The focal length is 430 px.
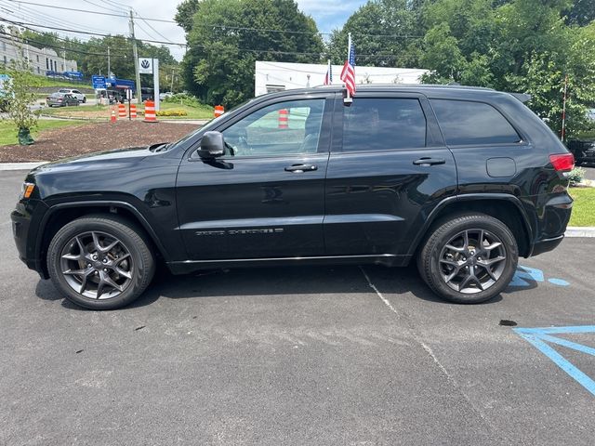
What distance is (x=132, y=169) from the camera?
366 cm

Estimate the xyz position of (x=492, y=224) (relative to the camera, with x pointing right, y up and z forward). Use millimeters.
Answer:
(1731, -12, 3857)

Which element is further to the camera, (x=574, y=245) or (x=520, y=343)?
(x=574, y=245)

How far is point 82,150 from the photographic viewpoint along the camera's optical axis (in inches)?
528

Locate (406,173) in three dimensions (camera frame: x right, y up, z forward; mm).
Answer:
(940, 428, 3736)

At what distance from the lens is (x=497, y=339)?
3387mm

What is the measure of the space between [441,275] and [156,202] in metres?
2.59

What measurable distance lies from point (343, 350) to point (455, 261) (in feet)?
4.77

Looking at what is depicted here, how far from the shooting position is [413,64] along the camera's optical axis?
63.4m

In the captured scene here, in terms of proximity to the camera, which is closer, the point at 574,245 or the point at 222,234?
the point at 222,234

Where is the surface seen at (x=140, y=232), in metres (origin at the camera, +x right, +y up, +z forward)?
(-1.38, -0.09, 3.81)

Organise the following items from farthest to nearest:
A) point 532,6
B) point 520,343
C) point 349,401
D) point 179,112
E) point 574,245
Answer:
1. point 179,112
2. point 532,6
3. point 574,245
4. point 520,343
5. point 349,401

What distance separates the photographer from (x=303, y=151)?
12.4ft

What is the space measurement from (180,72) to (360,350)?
78.2 meters

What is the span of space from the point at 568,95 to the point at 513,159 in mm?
14304

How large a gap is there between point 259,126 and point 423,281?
223 centimetres

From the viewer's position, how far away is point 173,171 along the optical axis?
3658 mm

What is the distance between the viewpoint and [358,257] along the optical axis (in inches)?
156

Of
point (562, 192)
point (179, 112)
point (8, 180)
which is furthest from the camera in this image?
point (179, 112)

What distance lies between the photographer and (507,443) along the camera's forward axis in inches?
90.5

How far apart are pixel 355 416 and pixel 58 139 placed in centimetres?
1651

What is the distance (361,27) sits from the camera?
70250mm

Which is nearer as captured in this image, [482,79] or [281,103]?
[281,103]
